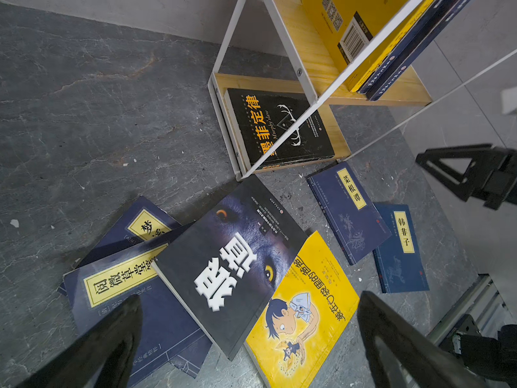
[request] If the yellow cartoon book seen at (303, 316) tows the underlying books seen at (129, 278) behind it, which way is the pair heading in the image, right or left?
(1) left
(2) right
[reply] (2)
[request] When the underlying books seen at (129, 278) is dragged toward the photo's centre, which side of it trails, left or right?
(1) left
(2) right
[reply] (1)
